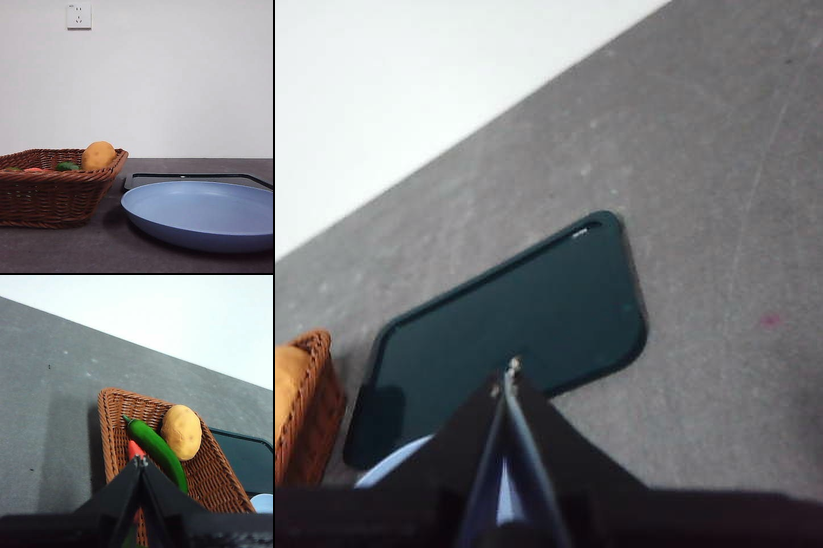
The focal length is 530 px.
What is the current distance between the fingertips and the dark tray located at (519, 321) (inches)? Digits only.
11.5
